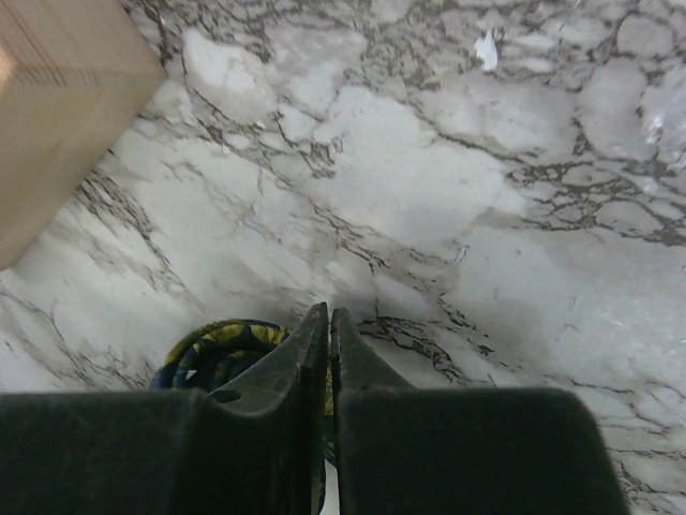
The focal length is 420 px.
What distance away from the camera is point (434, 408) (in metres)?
0.033

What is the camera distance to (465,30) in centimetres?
11.1

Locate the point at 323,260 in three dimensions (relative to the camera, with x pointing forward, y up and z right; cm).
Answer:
(15.1, 0.0, -0.8)

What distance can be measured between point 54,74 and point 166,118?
4.3 cm

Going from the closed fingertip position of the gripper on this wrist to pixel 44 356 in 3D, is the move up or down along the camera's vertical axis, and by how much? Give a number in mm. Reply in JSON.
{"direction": "down", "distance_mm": 37}

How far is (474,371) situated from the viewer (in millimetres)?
144

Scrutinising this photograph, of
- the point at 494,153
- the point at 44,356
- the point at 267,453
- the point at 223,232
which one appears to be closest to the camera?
the point at 267,453

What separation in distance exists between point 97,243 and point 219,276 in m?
0.068

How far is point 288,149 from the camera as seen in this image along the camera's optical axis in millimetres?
142

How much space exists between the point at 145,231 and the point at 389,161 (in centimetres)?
11.2

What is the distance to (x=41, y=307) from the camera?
8.97 inches

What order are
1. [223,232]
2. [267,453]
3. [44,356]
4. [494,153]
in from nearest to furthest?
[267,453]
[494,153]
[223,232]
[44,356]

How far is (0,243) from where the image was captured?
18.9cm

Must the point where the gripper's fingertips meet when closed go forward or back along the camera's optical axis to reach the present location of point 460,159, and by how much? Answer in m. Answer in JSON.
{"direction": "back", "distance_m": 0.027}

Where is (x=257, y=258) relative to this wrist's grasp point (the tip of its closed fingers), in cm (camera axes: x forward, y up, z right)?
(1.2, 2.0, -2.8)

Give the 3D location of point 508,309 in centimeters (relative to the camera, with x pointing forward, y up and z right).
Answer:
(13.2, -1.5, 5.1)

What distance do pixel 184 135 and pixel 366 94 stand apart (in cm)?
7.2

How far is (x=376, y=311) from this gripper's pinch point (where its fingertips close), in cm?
1.7

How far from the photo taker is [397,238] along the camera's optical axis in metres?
0.138

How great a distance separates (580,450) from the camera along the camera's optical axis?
0.030m

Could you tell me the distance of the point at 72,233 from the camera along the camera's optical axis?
19.8cm

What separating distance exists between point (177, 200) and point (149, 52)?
5.3 centimetres

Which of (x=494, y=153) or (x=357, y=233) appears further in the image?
(x=357, y=233)

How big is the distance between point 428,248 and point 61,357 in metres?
0.223

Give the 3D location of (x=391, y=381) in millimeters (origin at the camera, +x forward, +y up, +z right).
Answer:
(81, -23, 9)

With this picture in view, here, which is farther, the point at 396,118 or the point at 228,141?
the point at 228,141
